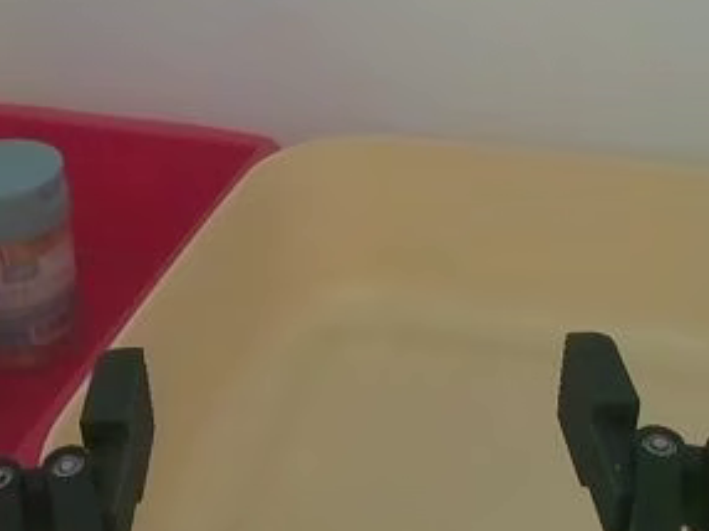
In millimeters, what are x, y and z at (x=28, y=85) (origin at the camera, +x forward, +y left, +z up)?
(484, 166, 91)

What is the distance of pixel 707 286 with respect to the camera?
0.391 meters

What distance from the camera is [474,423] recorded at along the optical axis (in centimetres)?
36.9

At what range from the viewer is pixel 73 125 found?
433mm

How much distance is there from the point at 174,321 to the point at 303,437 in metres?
0.079

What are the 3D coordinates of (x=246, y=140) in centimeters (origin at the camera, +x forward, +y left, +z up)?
(41.9, 4.7, 5.5)

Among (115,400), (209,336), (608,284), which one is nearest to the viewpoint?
(115,400)

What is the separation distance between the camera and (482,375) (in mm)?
391

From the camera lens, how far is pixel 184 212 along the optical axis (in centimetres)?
43.8

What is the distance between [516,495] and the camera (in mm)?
339

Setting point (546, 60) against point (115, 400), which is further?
point (546, 60)

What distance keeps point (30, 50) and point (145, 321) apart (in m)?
0.239

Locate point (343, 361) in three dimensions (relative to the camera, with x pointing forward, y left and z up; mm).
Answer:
(400, 5, -38)

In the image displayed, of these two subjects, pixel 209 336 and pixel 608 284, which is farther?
pixel 608 284

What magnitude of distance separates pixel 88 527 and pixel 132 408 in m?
0.023

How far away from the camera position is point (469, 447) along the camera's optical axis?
358 millimetres

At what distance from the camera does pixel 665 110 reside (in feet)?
1.329

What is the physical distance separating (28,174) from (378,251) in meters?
0.149

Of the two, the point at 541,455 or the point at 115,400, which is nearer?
the point at 115,400

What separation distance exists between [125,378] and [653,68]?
0.986ft

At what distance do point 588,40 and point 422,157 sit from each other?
8.4 centimetres

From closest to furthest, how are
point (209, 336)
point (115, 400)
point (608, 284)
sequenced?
point (115, 400), point (209, 336), point (608, 284)

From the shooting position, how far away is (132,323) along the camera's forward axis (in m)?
0.289
